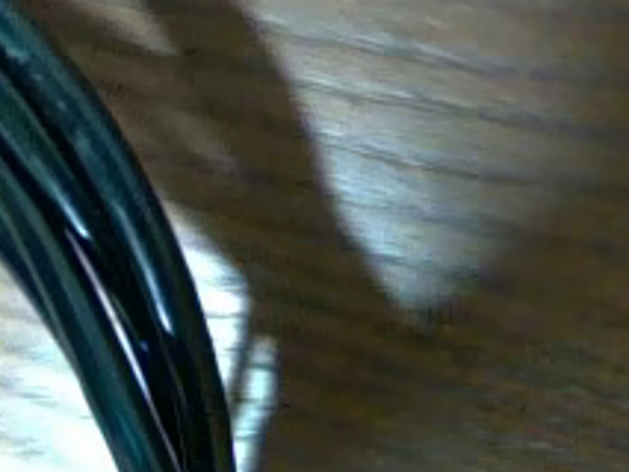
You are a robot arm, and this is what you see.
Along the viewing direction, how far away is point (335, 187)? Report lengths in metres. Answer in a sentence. Point (335, 187) sits 0.099 m from the camera.
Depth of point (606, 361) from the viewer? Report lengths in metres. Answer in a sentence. Point (606, 361) has a depth from the camera of 0.094 m.
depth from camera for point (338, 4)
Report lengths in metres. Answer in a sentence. Looking through the camera, point (338, 4) is about 0.096 m away.
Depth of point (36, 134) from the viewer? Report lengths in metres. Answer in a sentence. The distance between the lens and point (36, 134) is 0.091 m.
